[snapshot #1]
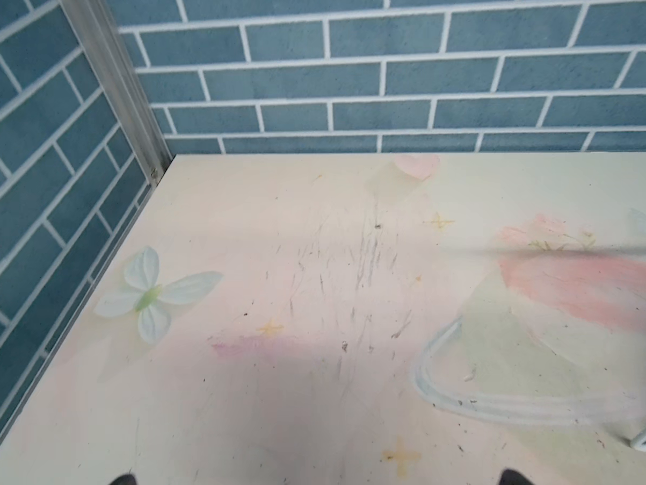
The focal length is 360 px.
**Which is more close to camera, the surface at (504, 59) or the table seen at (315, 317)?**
The table seen at (315, 317)

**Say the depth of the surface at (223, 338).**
30.1 cm

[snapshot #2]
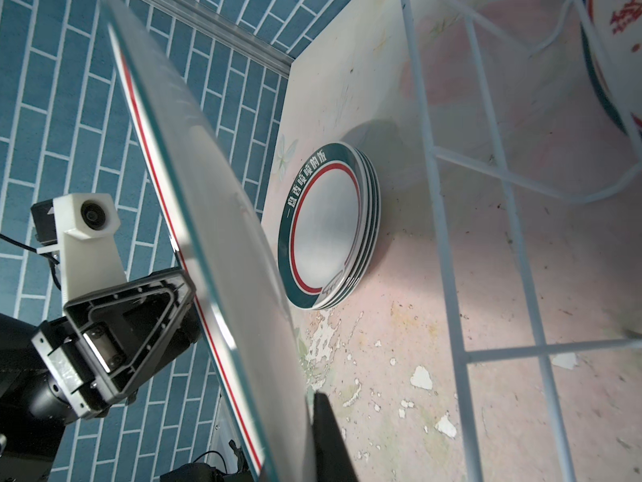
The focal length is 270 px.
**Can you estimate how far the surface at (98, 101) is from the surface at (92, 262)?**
50.9 cm

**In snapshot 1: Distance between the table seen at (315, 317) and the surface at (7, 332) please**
28.4 cm

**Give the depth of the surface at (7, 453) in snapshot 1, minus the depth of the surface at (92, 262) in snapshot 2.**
7.4 cm

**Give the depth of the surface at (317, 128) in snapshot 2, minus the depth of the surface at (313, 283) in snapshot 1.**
14.7 cm

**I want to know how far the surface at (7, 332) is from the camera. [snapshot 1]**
32.0 cm

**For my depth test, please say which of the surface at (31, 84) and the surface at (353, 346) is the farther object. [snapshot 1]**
The surface at (31, 84)

